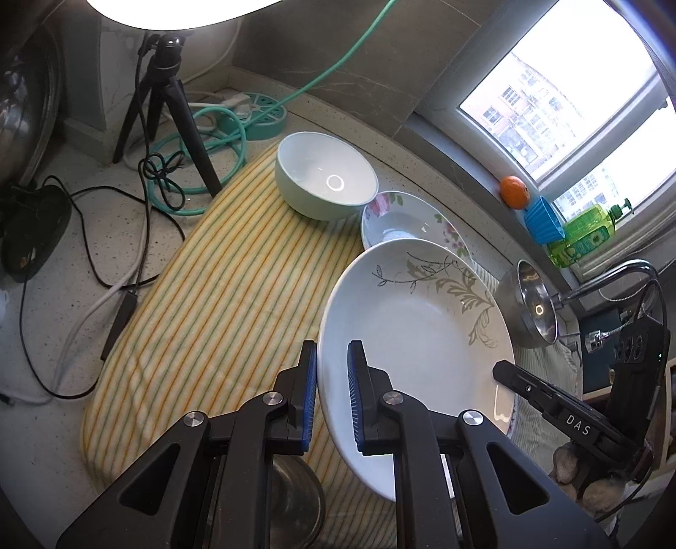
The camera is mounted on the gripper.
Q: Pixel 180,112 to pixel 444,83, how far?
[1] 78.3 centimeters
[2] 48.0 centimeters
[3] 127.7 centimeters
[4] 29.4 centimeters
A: 2
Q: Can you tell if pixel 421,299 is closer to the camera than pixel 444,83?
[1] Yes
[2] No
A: 1
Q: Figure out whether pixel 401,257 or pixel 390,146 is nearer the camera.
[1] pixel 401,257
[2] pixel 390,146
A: 1
